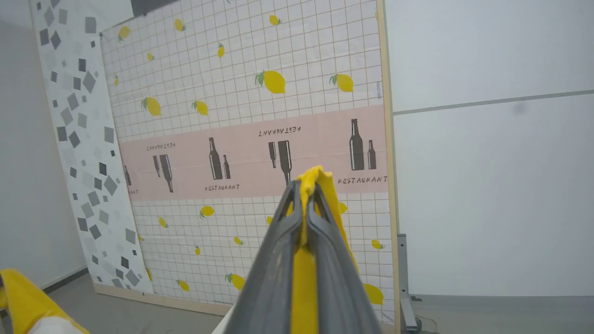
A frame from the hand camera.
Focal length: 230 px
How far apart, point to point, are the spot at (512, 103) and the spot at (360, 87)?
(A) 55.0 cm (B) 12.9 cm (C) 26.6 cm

(A)

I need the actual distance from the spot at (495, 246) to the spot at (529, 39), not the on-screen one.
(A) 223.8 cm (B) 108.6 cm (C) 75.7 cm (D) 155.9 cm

(C)

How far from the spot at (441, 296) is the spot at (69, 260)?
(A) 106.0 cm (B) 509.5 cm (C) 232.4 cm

(C)

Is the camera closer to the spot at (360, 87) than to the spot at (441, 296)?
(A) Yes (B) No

(A)

